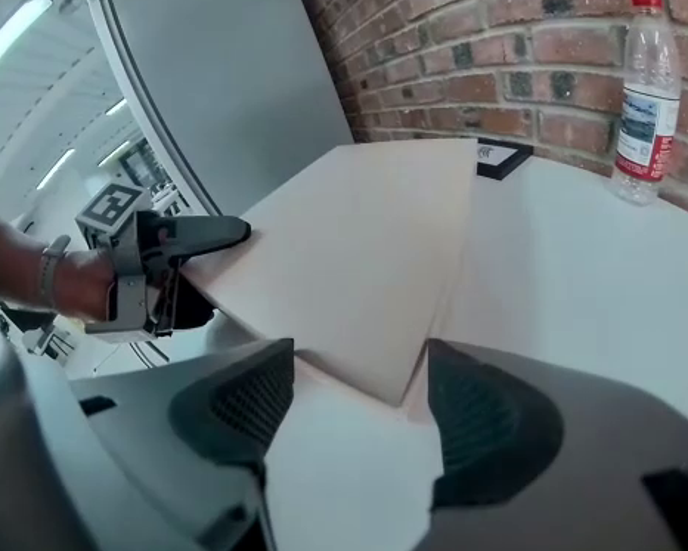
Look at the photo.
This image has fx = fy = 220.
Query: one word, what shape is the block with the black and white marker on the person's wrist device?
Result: Cube
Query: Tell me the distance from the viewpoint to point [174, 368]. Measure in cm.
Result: From the viewpoint of this photo, point [174, 368] is 6.4 centimeters away.
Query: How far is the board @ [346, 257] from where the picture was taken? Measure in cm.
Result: The board @ [346, 257] is at a depth of 13.0 centimeters.
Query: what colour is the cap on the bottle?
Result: The bottle cap is red.
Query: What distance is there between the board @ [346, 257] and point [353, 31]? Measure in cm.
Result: The actual distance between the board @ [346, 257] and point [353, 31] is close to 67.2 centimeters.
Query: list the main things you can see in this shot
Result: A pale flat folder-like item, a plastic bottle, a white table, a brick wall, a grey panel, a black-edged item by the wall, gripper fingers, and a person's arm with a wrist-mounted gripper and marker cube.
